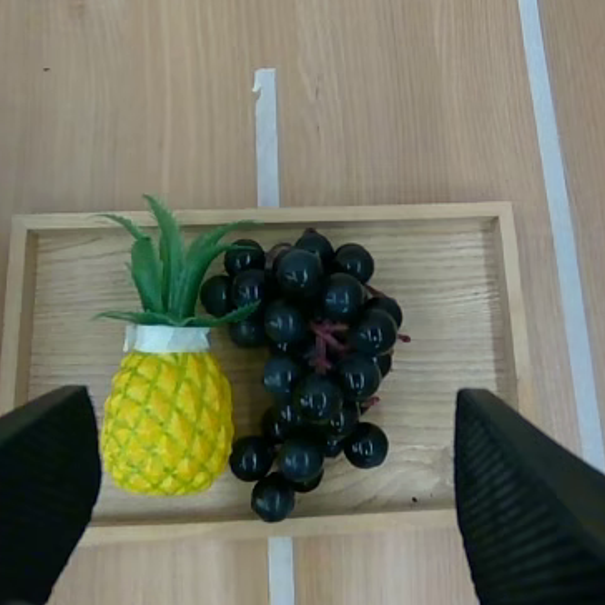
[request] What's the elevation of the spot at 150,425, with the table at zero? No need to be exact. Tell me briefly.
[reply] Measured up from the table, the spot at 150,425 is at 3 inches.
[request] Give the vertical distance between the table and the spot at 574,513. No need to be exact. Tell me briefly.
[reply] Measured up from the table, the spot at 574,513 is at 11 inches.
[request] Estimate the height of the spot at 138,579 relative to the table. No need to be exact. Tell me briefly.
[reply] The spot at 138,579 is 0 inches above the table.
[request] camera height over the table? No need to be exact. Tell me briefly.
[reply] The lens's height over the table is 14 inches.
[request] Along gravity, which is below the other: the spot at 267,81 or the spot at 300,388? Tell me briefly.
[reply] Of the spot at 267,81 and the spot at 300,388, the spot at 267,81 is lower.
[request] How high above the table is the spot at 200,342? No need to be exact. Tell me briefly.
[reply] The spot at 200,342 is 2 inches above the table.
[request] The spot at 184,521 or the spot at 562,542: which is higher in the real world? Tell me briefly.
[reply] The one that's higher is the spot at 562,542.
